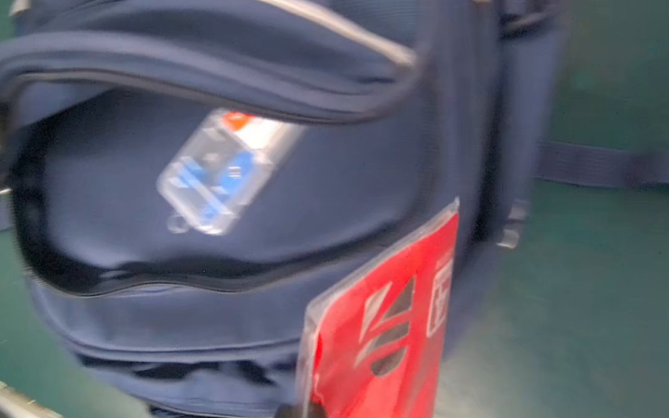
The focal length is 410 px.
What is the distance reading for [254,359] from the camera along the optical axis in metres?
0.19

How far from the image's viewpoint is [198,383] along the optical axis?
0.21 m

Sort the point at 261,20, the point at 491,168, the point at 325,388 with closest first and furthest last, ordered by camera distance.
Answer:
the point at 325,388, the point at 261,20, the point at 491,168

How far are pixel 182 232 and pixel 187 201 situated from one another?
0.047 ft

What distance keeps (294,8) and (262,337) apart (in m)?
0.13

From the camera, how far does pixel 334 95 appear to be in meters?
0.15

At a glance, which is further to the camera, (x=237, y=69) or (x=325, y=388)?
(x=237, y=69)

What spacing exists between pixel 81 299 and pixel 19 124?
9.5cm

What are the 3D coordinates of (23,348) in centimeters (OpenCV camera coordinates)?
(-27.6, 11.6, 33.4)

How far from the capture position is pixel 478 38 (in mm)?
211

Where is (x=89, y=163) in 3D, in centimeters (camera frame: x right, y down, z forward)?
(-12.8, -2.3, 19.9)

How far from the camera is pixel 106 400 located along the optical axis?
1.043 ft

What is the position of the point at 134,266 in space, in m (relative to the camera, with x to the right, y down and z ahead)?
(-0.100, 0.027, 0.193)

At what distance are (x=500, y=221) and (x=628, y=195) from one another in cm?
11.1

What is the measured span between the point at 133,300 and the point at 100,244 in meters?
0.03

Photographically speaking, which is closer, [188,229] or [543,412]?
[188,229]

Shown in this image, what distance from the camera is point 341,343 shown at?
9.3cm

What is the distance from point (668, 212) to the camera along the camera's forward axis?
26.6 cm

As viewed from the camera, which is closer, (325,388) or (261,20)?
(325,388)

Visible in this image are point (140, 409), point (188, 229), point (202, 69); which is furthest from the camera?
point (140, 409)

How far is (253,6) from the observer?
15.8cm

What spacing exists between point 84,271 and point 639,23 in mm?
356

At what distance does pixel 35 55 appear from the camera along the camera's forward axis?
11.8 cm
